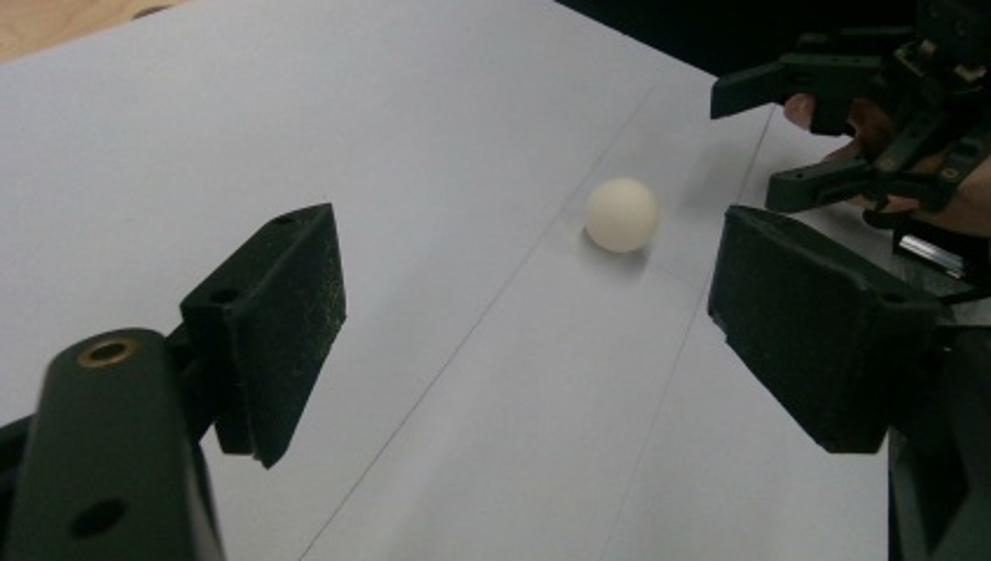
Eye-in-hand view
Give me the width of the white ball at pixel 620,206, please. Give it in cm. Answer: 3.6
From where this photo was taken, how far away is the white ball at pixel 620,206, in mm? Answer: 260
